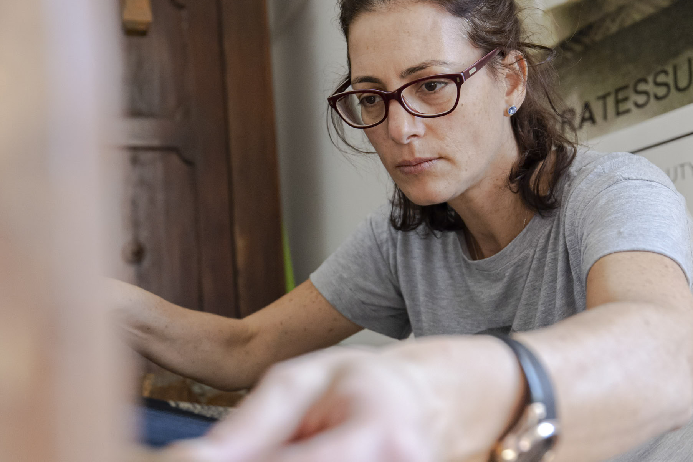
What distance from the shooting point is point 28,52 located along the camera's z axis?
0.20m

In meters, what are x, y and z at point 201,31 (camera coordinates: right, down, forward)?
(-0.41, -0.56, 2.22)

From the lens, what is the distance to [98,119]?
0.21m

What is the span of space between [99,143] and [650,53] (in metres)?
1.34

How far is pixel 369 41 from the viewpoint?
43.0 inches

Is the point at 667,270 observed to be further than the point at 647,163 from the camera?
No

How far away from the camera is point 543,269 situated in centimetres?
104

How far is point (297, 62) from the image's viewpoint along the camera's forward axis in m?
2.40

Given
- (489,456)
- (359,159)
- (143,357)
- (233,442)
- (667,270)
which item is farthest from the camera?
(359,159)

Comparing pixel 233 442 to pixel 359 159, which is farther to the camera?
pixel 359 159

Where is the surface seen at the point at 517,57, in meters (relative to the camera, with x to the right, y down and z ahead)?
(0.25, -0.26, 1.16)

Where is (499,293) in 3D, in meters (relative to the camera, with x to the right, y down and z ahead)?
(0.22, 0.09, 1.10)

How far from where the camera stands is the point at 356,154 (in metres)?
1.94

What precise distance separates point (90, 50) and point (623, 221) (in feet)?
2.19

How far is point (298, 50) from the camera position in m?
2.39

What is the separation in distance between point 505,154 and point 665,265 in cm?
46

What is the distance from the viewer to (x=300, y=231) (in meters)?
2.42

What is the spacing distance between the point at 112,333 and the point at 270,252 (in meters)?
2.00

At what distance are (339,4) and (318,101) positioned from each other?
3.27 feet

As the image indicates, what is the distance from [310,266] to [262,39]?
26.8 inches

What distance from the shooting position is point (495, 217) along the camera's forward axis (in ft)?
3.67

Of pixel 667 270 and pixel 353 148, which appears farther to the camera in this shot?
pixel 353 148

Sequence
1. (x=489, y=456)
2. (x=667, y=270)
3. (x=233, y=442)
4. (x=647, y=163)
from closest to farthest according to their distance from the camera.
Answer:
(x=233, y=442)
(x=489, y=456)
(x=667, y=270)
(x=647, y=163)
